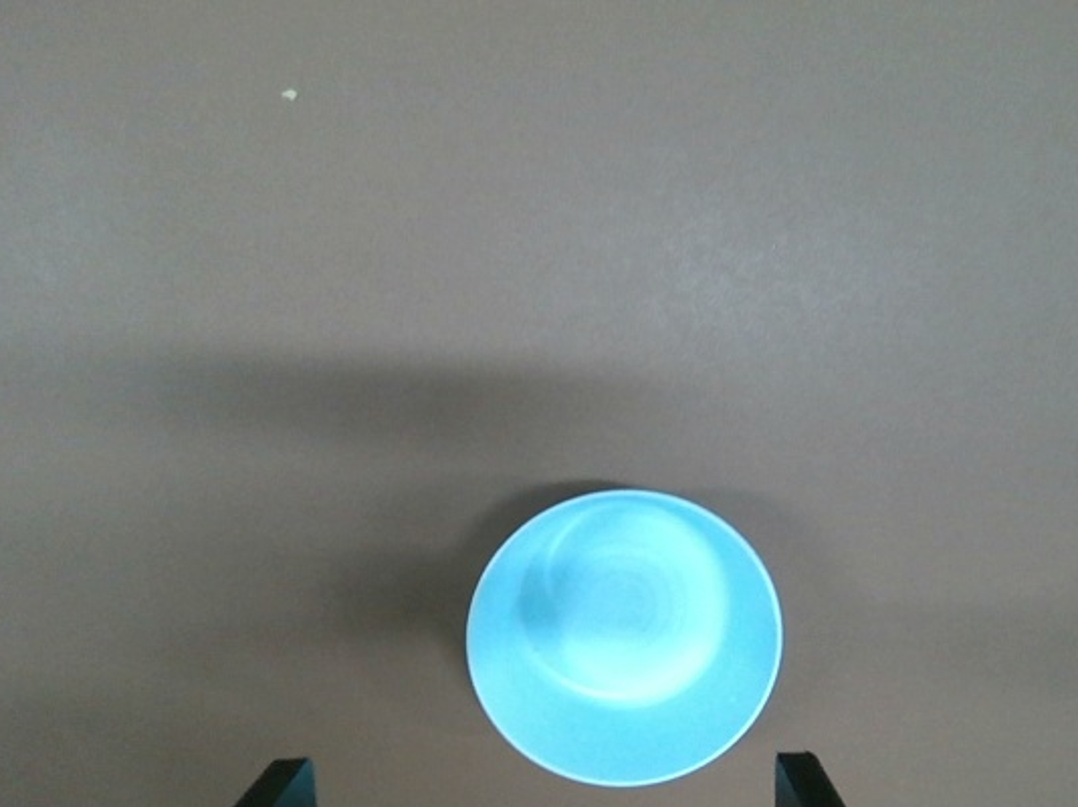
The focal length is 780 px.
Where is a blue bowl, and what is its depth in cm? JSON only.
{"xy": [624, 630], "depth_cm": 34.4}
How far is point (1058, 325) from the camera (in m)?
0.32
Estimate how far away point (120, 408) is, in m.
0.32
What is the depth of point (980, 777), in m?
0.36
